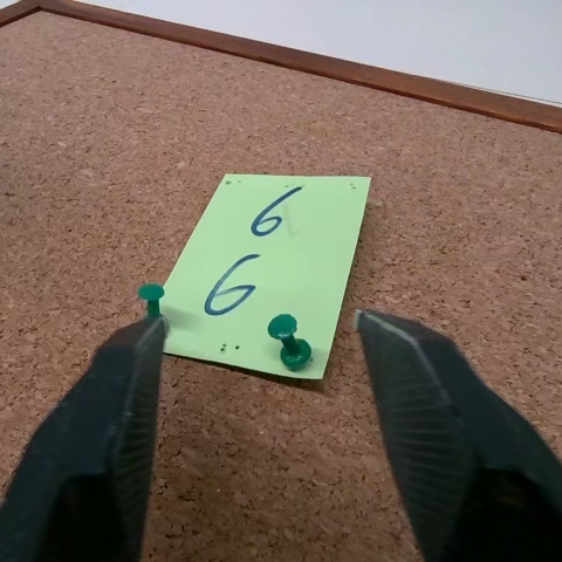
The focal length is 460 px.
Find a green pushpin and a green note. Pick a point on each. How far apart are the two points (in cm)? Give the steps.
Green pushpin: at (282, 328), depth: about 11.4 cm
Green note: at (282, 233), depth: about 15.0 cm
Offset in the image plane: about 2.8 cm
Depth offset = 15.0 - 11.4 = 3.6 cm
Distance = sqrt(offset in the image plane^2 + depth offset^2) = sqrt(2.8^2 + 3.6^2) = 4.6 cm
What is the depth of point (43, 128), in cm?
19.9
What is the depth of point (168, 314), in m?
0.130
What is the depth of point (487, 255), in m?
0.141
